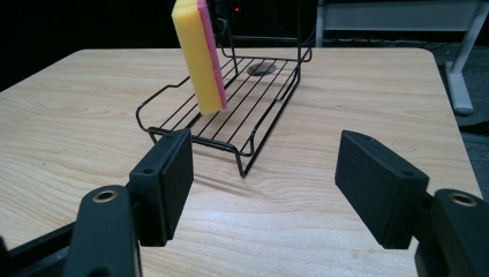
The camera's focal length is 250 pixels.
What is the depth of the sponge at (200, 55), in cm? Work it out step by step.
Physical size ≈ 3.2 cm
Edge pixels: (184, 59), (217, 51)
Apparent size = √((217 - 184)² + (59 - 51)²) = 34 px
Distance = focal length × physical size / apparent size = 250 × 3.2 / 34 = 23.5 cm
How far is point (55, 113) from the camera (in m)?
0.420
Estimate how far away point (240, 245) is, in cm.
20.1
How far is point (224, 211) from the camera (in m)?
0.226
